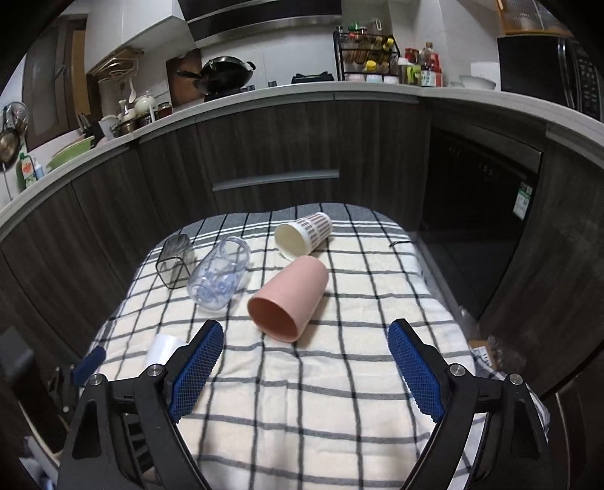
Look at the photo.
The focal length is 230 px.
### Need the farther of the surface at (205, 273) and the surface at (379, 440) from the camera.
surface at (205, 273)

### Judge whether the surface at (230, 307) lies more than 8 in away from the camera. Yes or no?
yes

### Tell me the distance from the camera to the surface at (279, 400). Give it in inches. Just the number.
8.6

